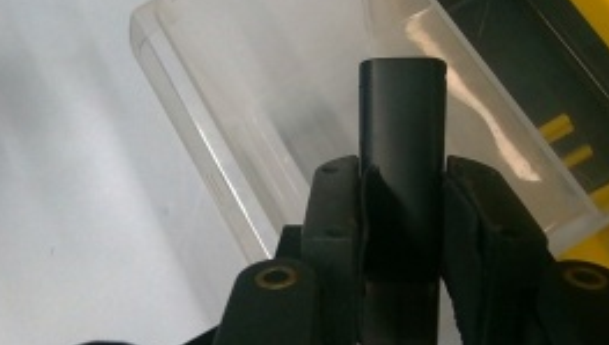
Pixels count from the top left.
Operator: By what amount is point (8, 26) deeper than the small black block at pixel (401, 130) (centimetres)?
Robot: Point (8, 26) sits 19.0 centimetres further back.
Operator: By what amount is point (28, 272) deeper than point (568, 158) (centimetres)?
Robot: Point (28, 272) sits 4.1 centimetres further back.
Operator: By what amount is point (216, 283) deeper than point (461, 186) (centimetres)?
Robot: Point (216, 283) sits 14.0 centimetres further back.
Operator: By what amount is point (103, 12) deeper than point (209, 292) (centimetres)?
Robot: Point (103, 12) sits 5.0 centimetres further back.
